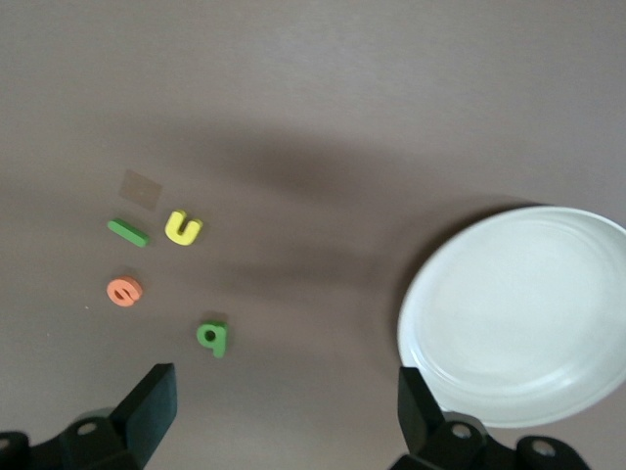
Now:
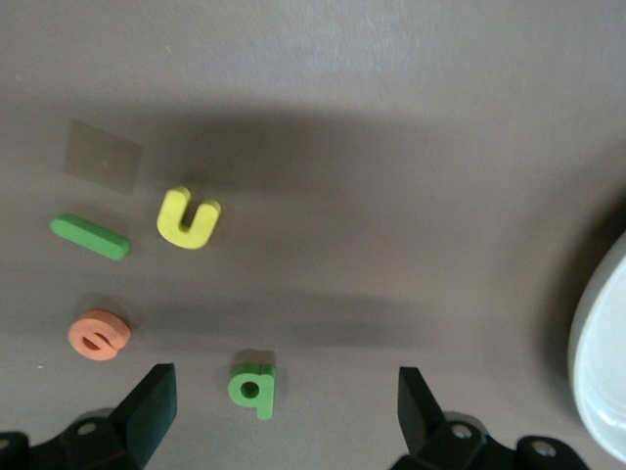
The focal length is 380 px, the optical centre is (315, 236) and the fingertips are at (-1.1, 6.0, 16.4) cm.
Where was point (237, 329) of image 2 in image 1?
[206, 296]
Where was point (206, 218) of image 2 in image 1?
[193, 229]
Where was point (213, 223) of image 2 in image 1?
[197, 232]
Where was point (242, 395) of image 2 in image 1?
[204, 338]
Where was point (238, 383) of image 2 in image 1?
[203, 330]
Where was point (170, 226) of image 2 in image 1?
[172, 231]
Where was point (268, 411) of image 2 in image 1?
[221, 352]
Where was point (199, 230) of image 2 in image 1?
[188, 235]
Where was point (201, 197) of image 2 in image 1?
[191, 216]
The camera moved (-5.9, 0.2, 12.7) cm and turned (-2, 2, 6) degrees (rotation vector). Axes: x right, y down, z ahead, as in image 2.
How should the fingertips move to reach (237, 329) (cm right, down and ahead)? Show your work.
Match in image 1: (206, 296)
Lens distortion: small
Corrected for the turn = (206, 296) rotated by (2, -2, -6) degrees = (198, 295)
Parallax in x = 198 − 237 = -39 px
Pixels from centre = 198 − 315 = -117 px
Depth = (focal length × move right − pixels from centre × move ahead) / parallax = (380 × (-5.9) − (-117) × 12.7) / (-39) = (-2242 − (-1485.9)) / (-39) = -756.1 / (-39) = 19.4 cm
Right of the camera = (x − centre x) × depth / focal length = (237 − 315) × 19.4 / 380 = -4.0 cm
Down from the camera = (y − centre y) × depth / focal length = (329 − 236) × 19.4 / 380 = 4.7 cm
From the fingertips = (right, down, depth) − fingertips = (-4.0, 4.7, 19.4) − (-1.1, 6.0, 16.4) = (-2.9, -1.3, 3.0) cm
Between the fingers? no
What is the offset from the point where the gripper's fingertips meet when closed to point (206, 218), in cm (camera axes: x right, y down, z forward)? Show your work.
Match in image 1: (193, 229)
Lens distortion: small
Corrected for the turn = (193, 229) rotated by (2, -2, -6) degrees = (177, 229)
Parallax in x = 177 − 206 = -29 px
Pixels from centre = 177 − 315 = -138 px
Depth = (focal length × move right − pixels from centre × move ahead) / parallax = (380 × (-5.9) − (-138) × 12.7) / (-29) = (-2242 − (-1752.6)) / (-29) = -489.4 / (-29) = 16.9 cm
Right of the camera = (x − centre x) × depth / focal length = (206 − 315) × 16.9 / 380 = -4.8 cm
Down from the camera = (y − centre y) × depth / focal length = (218 − 236) × 16.9 / 380 = -0.8 cm
From the fingertips = (right, down, depth) − fingertips = (-4.8, -0.8, 16.9) − (-1.1, 6.0, 16.4) = (-3.7, -6.8, 0.5) cm
Between the fingers? no
